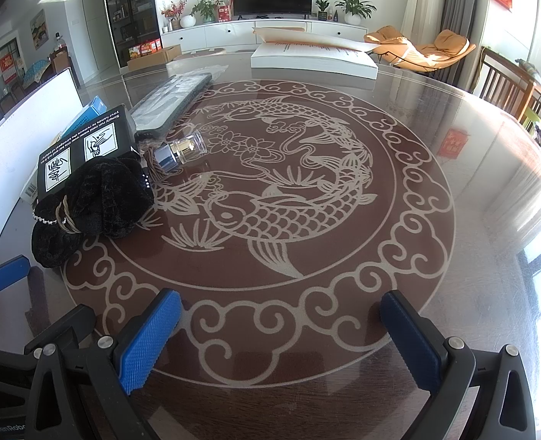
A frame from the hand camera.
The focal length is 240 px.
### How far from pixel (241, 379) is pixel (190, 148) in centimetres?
15.0 centimeters.

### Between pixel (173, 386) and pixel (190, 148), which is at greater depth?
Pixel (190, 148).

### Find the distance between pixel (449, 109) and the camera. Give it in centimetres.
26.3 centimeters.

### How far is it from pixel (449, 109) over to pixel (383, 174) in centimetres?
26.0 centimeters.

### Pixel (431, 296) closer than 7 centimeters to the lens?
No.

